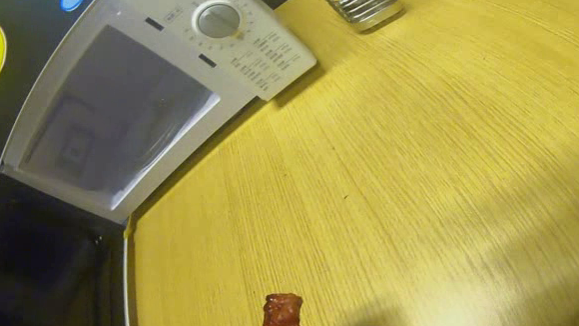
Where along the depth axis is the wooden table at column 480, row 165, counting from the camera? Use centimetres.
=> 19 cm
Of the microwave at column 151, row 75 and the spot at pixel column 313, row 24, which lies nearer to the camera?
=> The microwave at column 151, row 75
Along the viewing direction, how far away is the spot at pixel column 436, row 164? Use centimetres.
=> 22 cm
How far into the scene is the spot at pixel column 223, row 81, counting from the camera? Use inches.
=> 13 in
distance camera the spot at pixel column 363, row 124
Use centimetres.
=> 28 cm
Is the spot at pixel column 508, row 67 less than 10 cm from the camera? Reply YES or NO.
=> NO
